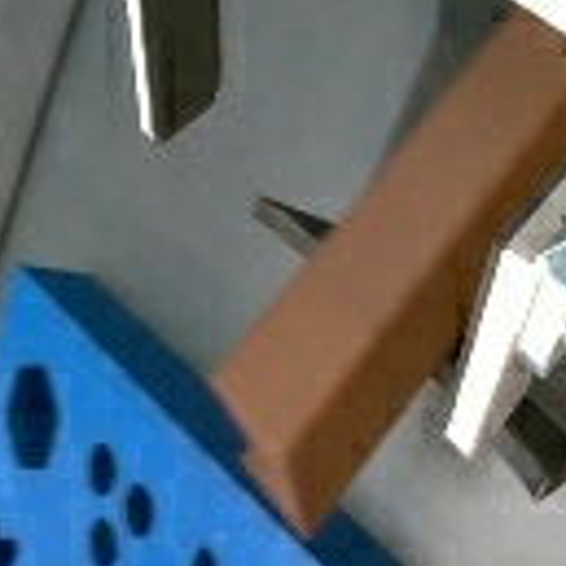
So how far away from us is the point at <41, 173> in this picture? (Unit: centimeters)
Along the camera's viewing axis, the point at <41, 173> is 42.5 cm out.
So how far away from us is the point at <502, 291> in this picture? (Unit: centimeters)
Along the camera's viewing axis, the point at <502, 291> is 10.7 cm out.
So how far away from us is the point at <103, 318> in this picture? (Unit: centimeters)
Along the camera's viewing axis, the point at <103, 318> is 35.3 cm out.
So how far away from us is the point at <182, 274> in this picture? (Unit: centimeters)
Along the camera's viewing axis, the point at <182, 274> is 36.1 cm out.
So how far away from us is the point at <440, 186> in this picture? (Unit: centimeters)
Along the camera's viewing axis, the point at <440, 186> is 19.4 cm out.
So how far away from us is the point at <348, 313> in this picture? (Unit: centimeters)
Along the camera's viewing axis, the point at <348, 313> is 18.1 cm out.
